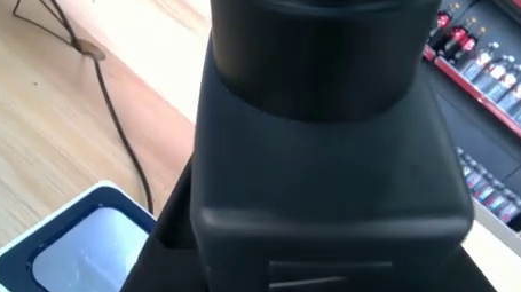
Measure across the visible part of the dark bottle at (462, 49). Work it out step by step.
Real size ≈ 20.4 cm
Edges: (448, 60), (483, 35)
Size in the image = √((483 - 448)² + (60 - 35)²) = 43 px
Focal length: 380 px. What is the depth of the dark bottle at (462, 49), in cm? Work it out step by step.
Distance = focal length × real size / size in the image = 380 × 20.4 / 43 = 180.3 cm
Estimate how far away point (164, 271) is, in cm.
7.6
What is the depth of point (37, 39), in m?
0.457
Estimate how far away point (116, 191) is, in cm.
25.2
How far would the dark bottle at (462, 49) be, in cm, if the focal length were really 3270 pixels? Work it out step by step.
Distance = focal length × real size / size in the image = 3270 × 20.4 / 43 = 1551.3 cm
